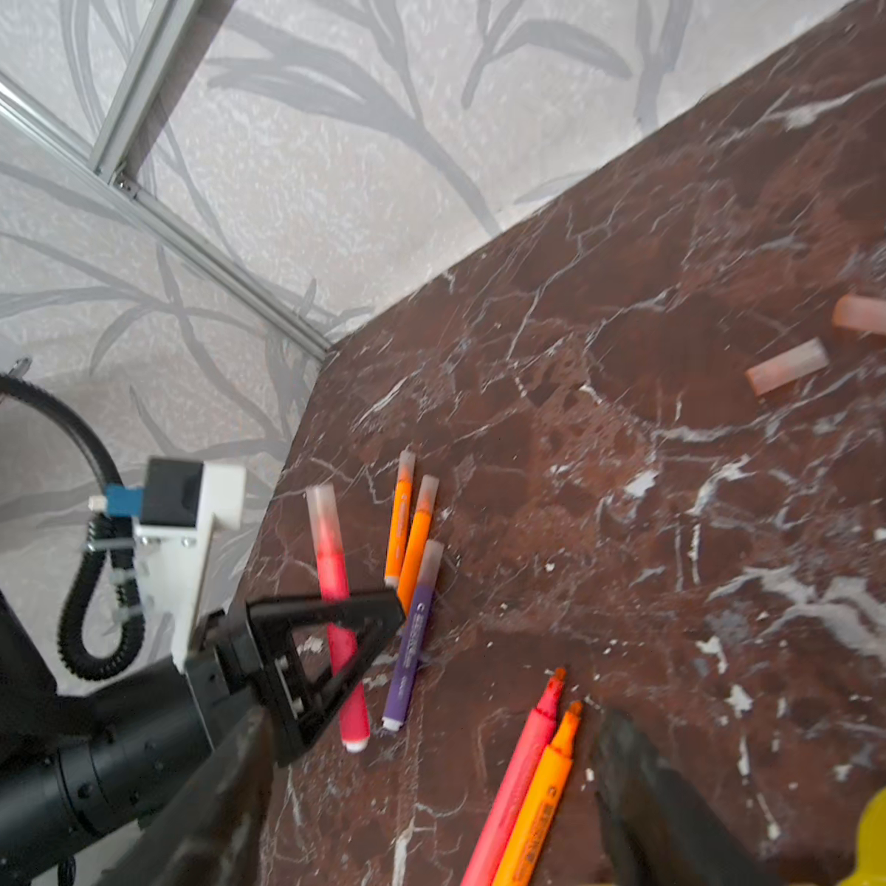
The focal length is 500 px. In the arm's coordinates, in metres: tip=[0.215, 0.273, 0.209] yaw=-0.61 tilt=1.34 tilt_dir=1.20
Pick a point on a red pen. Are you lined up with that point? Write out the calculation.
Red pen: pixel (351, 724)
Where the gripper would land if it went straight down: (777, 848)
Offset right in the image ≈ -0.155 m
Offset up in the image ≈ 0.056 m
Image right, in the arm's axes = (cos(yaw), sin(yaw)) = (cos(-0.61), sin(-0.61)) = (0.820, -0.573)
Image up, in the arm's axes = (-sin(yaw), cos(yaw)) = (0.573, 0.820)
Move = offset right · image right + offset up · image up = -0.155 · (0.820, -0.573) + 0.056 · (0.573, 0.820) = (-0.095, 0.135) m
Target = tip + move = (0.215, 0.273) + (-0.095, 0.135) = (0.120, 0.408) m
Length of the move = √((-0.095)² + 0.135²) = 0.165 m
Lined up (within 0.02 m)? 0.165 ≥ 0.02, so no
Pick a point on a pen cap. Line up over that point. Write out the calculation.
Pen cap: pixel (331, 545)
Where the gripper would land if it went straight down: (777, 848)
Offset right in the image ≈ -0.126 m
Offset up in the image ≈ 0.124 m
Image right, in the arm's axes = (cos(yaw), sin(yaw)) = (cos(-0.61), sin(-0.61)) = (0.820, -0.573)
Image up, in the arm's axes = (-sin(yaw), cos(yaw)) = (0.573, 0.820)
Move = offset right · image right + offset up · image up = -0.126 · (0.820, -0.573) + 0.124 · (0.573, 0.820) = (-0.032, 0.174) m
Target = tip + move = (0.215, 0.273) + (-0.032, 0.174) = (0.183, 0.447) m
Length of the move = √((-0.032)² + 0.174²) = 0.177 m
Lined up before moving (within 0.02 m)? 0.177 ≥ 0.02, so no
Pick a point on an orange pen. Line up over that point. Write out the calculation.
Orange pen: pixel (404, 459)
Where the gripper would land if it went straight down: (777, 848)
Offset right in the image ≈ -0.201 m
Offset up in the image ≈ 0.314 m
Image right, in the arm's axes = (cos(yaw), sin(yaw)) = (cos(-0.61), sin(-0.61)) = (0.820, -0.573)
Image up, in the arm's axes = (-sin(yaw), cos(yaw)) = (0.573, 0.820)
Move = offset right · image right + offset up · image up = -0.201 · (0.820, -0.573) + 0.314 · (0.573, 0.820) = (0.015, 0.373) m
Target = tip + move = (0.215, 0.273) + (0.015, 0.373) = (0.230, 0.646) m
Length of the move = √(0.015² + 0.373²) = 0.373 m
Lined up before moving (within 0.02 m)? 0.373 ≥ 0.02, so no
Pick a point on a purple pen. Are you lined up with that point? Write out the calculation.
Purple pen: pixel (404, 672)
Where the gripper would land if it went straight down: (777, 848)
Offset right in the image ≈ -0.199 m
Offset up in the image ≈ 0.116 m
Image right, in the arm's axes = (cos(yaw), sin(yaw)) = (cos(-0.61), sin(-0.61)) = (0.820, -0.573)
Image up, in the arm's axes = (-sin(yaw), cos(yaw)) = (0.573, 0.820)
Move = offset right · image right + offset up · image up = -0.199 · (0.820, -0.573) + 0.116 · (0.573, 0.820) = (-0.097, 0.209) m
Target = tip + move = (0.215, 0.273) + (-0.097, 0.209) = (0.118, 0.482) m
Length of the move = √((-0.097)² + 0.209²) = 0.230 m
Lined up (within 0.02 m)? 0.230 ≥ 0.02, so no
